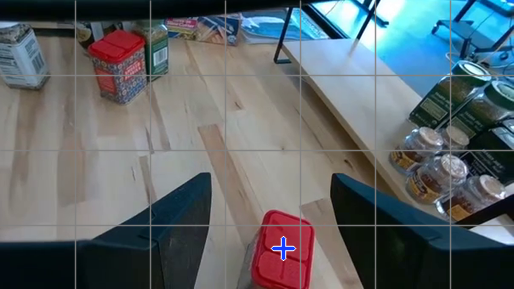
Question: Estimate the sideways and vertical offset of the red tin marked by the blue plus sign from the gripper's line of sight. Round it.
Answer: Right by 1 inch / down by 4 inches.

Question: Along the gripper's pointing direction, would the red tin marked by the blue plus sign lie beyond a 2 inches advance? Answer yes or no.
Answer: Yes.

